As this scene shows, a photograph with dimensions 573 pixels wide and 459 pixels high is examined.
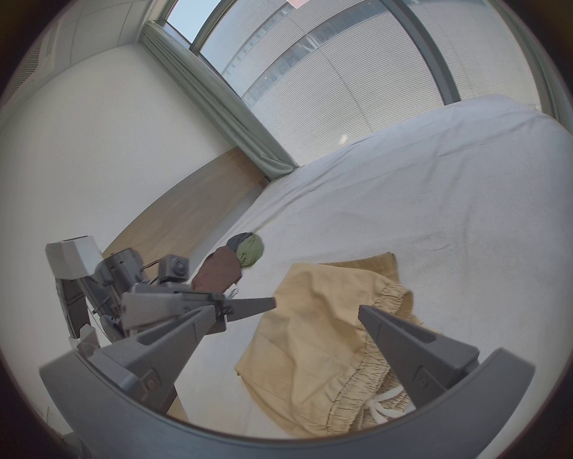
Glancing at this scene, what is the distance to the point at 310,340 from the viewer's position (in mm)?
190

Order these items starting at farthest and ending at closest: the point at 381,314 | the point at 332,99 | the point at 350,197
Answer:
1. the point at 332,99
2. the point at 350,197
3. the point at 381,314

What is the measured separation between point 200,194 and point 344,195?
3.162ft

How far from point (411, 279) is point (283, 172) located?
48.65 inches

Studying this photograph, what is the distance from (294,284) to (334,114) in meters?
1.219

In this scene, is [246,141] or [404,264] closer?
[404,264]

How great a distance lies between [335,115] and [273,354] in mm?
1345

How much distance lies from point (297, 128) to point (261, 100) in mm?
392

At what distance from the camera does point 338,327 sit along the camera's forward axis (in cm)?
17.7

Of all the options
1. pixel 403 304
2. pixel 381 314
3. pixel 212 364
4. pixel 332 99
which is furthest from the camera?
pixel 332 99

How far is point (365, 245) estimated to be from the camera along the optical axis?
10.70 inches

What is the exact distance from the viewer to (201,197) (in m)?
0.997

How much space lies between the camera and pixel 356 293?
17.9cm

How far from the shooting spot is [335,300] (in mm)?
192

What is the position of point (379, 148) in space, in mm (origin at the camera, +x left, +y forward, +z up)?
(-409, 563, 356)

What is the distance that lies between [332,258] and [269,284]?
171mm

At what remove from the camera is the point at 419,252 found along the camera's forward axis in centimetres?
18.9

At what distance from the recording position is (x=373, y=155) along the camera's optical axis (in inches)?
21.53

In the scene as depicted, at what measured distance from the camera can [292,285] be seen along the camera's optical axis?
288 millimetres

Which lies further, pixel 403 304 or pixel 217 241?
pixel 217 241

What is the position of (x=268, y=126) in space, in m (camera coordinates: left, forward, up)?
(0.150, 1.167, 0.879)

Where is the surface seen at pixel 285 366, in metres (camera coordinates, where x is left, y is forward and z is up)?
(0.000, 0.172, -0.189)

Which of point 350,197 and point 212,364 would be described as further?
point 350,197
